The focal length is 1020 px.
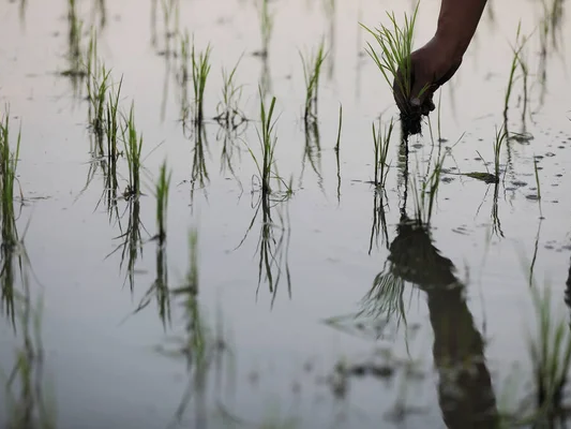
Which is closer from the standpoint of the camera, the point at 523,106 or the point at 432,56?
the point at 432,56

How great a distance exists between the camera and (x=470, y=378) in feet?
5.86

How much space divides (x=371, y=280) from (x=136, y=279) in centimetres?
51

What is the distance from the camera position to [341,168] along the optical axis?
3066mm

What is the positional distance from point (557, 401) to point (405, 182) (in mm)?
1275

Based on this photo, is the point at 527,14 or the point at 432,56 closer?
the point at 432,56

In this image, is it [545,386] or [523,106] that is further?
[523,106]

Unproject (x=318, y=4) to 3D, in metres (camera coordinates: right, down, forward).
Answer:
(0.18, -1.14, 5.53)

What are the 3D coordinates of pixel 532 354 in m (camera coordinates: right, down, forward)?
(0.42, 0.24, 1.72)

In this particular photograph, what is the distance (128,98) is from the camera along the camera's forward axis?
12.4 ft

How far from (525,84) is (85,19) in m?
2.35

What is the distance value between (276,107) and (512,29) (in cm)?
171

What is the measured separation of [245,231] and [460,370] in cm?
87

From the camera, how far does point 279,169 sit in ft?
10.0

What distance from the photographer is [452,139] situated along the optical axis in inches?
132

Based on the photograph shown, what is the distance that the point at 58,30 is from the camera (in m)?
4.97

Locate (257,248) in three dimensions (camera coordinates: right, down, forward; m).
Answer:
(-0.07, 0.08, 2.41)

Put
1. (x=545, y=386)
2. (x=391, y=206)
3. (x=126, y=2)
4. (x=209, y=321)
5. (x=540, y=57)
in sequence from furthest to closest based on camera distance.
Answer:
1. (x=126, y=2)
2. (x=540, y=57)
3. (x=391, y=206)
4. (x=209, y=321)
5. (x=545, y=386)

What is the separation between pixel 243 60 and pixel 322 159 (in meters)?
1.33

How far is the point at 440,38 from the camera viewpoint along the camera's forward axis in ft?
9.82

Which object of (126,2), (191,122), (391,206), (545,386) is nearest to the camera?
(545,386)

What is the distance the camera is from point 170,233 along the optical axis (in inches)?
98.1

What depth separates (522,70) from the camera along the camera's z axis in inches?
164
